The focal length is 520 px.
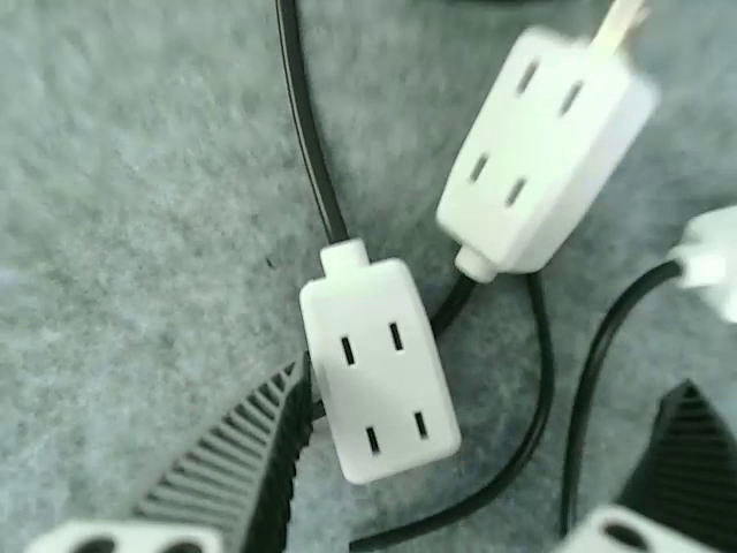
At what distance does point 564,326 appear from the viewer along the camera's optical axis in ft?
0.447

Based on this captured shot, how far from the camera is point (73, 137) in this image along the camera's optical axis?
12.9 cm

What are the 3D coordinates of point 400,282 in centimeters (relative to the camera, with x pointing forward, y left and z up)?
(11.4, -0.9, -0.3)

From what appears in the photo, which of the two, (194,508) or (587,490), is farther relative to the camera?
(587,490)

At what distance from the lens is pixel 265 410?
99 mm

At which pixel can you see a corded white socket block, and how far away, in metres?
(379, 371), 0.116 metres

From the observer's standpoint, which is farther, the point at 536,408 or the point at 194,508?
the point at 536,408

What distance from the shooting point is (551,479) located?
0.139 meters

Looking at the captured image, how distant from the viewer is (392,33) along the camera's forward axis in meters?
0.126

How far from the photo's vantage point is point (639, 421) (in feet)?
0.462

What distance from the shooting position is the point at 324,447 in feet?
0.446

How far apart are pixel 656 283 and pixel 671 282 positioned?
0.012m

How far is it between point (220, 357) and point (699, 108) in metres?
0.134

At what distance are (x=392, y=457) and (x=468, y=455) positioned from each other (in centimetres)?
2.9

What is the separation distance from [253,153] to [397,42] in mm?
44

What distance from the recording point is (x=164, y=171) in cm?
12.9

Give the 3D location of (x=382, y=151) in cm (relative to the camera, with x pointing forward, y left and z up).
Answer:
(12.9, -0.6, 2.9)
